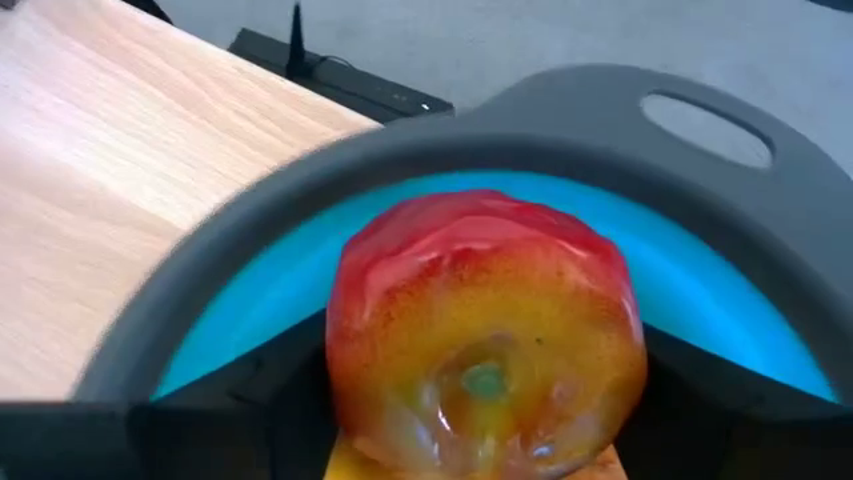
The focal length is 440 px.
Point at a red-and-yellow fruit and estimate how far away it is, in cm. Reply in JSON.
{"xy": [487, 332], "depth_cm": 7.0}
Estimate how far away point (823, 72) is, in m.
1.168
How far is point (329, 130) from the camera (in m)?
0.205
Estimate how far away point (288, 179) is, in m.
0.109
